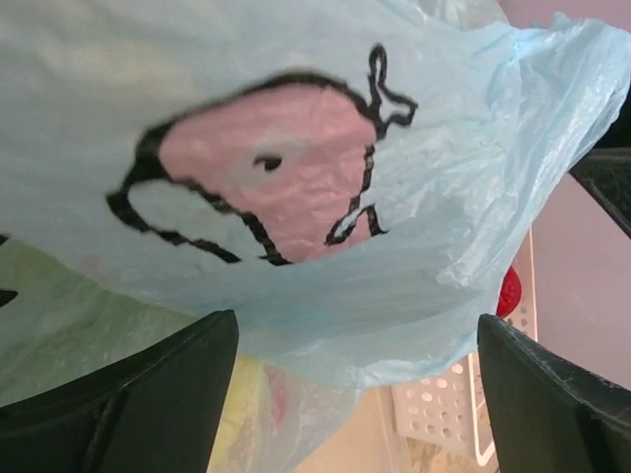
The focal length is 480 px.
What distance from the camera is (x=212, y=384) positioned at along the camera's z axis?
0.435ft

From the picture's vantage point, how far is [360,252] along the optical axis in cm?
13.0

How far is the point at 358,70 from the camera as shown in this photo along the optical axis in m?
0.103

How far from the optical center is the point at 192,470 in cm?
11.8

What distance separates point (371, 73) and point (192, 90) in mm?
37

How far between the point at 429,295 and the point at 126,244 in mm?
87

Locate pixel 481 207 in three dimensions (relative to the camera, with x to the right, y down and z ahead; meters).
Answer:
(0.048, -0.008, 0.132)

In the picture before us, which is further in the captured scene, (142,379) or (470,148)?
(470,148)

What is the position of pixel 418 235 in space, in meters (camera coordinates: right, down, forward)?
(0.029, 0.000, 0.131)

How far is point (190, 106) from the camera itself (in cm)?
9.6

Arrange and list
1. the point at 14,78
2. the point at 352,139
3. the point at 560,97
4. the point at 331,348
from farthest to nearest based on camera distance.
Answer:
1. the point at 331,348
2. the point at 560,97
3. the point at 352,139
4. the point at 14,78

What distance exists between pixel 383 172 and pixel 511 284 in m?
0.428

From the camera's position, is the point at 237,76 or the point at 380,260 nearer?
the point at 237,76

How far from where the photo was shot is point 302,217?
11.7 centimetres

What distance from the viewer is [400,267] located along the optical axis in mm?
137

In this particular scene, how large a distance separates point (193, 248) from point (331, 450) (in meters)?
0.295

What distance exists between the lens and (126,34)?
0.292ft

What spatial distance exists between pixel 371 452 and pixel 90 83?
38.8cm

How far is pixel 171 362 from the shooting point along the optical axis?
0.107 m

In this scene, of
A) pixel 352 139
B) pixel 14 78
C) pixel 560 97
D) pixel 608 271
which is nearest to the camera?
pixel 14 78

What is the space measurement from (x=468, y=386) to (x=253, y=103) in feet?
1.130

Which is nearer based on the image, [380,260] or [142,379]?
[142,379]

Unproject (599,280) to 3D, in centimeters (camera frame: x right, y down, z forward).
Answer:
(44.0, 6.8, 68.6)
